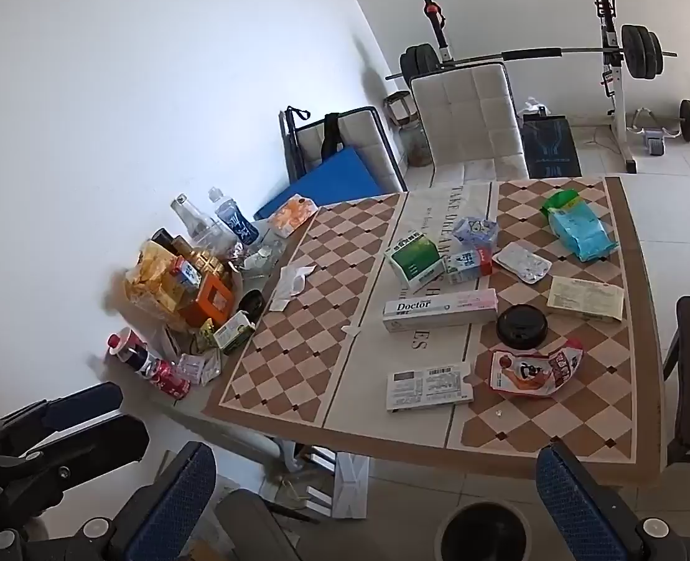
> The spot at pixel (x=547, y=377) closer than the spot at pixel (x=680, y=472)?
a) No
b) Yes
b
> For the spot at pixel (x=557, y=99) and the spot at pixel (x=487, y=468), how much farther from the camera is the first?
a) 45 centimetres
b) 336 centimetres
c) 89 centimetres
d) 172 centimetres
d
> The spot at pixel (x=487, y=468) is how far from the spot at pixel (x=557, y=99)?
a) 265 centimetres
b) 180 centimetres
a
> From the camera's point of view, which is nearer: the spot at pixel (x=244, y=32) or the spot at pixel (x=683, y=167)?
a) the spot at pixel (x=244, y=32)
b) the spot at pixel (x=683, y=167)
a
